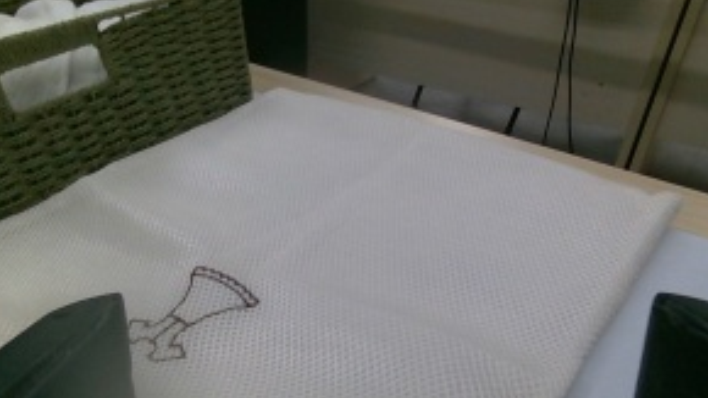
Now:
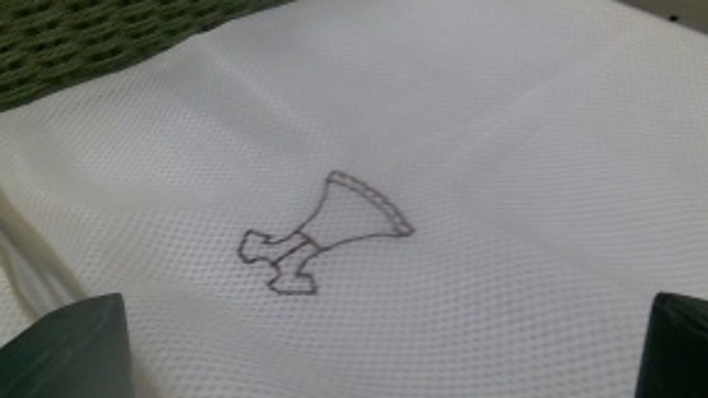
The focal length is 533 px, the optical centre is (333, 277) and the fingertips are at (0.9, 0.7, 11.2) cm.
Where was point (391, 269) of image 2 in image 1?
[242, 332]
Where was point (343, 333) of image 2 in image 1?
[209, 383]
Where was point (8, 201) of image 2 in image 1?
out of view
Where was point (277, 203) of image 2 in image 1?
[154, 296]
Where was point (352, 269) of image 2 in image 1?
[212, 336]
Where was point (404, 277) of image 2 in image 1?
[252, 336]
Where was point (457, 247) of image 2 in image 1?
[292, 309]
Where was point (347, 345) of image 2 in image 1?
[214, 392]
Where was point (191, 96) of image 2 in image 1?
[82, 224]
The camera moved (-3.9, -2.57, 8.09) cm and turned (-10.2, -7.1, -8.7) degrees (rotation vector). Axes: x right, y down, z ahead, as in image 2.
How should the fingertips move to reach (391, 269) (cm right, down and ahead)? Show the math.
Match in image 1: (242, 332)
Lens distortion: small
Corrected for the turn = (242, 332) rotated by (10.2, 7.1, 8.7) degrees = (309, 228)
Shift in x = 309 - 391 = -82 px
Pixels from centre = 309 - 333 = -24 px
Depth = (focal length × move right - pixels from centre × move ahead) / shift = (533 × (-3.9) - (-24) × 8.09) / (-82) = (-2078.7 - (-194.16)) / (-82) = -1884.54 / (-82) = 23.0 cm
Right of the camera = (x - centre x) × depth / focal length = (391 - 333) × 23.0 / 533 = 2.5 cm
Down from the camera = (y - centre y) × depth / focal length = (269 - 277) × 23.0 / 533 = -0.3 cm
Offset = (right, down, depth) - fingertips = (2.5, -0.3, 23.0) - (0.9, 0.7, 11.2) = (1.6, -1.0, 11.8) cm
Would the fingertips close on that exact spot? no
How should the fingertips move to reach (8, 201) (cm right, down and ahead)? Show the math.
Match in image 1: out of view, so can't triangulate
Depth by eye ≈ 26.0 cm
Right of the camera ≈ -16.0 cm
Down from the camera ≈ -3.8 cm
Offset = (right, down, depth) - fingertips = (-16.0, -3.8, 26.0) - (0.9, 0.7, 11.2) = (-16.9, -4.5, 14.8) cm
Would the fingertips close on that exact spot? no
